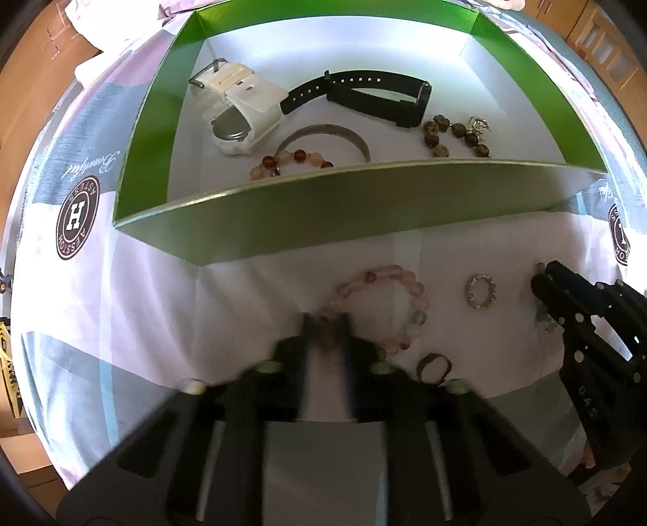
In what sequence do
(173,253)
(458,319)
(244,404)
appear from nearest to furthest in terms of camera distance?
1. (244,404)
2. (173,253)
3. (458,319)

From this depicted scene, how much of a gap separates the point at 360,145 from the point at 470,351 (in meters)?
0.141

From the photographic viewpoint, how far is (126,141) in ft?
0.501

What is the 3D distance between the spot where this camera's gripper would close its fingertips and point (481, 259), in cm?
10.3

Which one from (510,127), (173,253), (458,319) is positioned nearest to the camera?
(173,253)

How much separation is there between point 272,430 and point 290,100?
20.4 cm

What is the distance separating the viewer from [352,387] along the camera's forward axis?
71 millimetres

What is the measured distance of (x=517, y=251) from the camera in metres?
0.132

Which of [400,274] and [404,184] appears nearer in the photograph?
[404,184]

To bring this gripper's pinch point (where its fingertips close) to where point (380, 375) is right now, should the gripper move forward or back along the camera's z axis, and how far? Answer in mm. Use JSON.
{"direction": "back", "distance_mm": 57}

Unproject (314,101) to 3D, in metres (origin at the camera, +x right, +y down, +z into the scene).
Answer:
(-0.006, -0.114, 0.156)

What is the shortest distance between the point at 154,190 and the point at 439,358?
0.544 ft

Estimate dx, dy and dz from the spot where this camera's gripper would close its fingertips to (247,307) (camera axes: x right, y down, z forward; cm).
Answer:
(-4.0, -0.9, -0.6)

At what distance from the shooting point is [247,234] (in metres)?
0.097

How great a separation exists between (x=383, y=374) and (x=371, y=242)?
0.246 feet

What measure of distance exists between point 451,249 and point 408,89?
12.2 cm

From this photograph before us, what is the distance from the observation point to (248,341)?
120 mm

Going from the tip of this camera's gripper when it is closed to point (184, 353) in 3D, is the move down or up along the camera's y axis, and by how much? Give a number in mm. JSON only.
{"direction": "down", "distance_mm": 19}

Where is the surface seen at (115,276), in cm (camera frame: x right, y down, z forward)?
(-14.3, 1.3, 12.7)

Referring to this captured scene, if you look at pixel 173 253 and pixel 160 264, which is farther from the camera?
pixel 160 264

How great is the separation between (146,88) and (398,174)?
0.283 m

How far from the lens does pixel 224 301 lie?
12.5 cm

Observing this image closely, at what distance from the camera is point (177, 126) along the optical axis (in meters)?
0.109

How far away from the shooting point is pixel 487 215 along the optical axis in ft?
0.424

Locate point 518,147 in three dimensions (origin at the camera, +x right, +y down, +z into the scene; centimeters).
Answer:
(17.0, -9.6, 15.1)

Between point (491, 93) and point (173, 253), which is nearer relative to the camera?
point (173, 253)

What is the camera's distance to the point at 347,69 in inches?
6.54
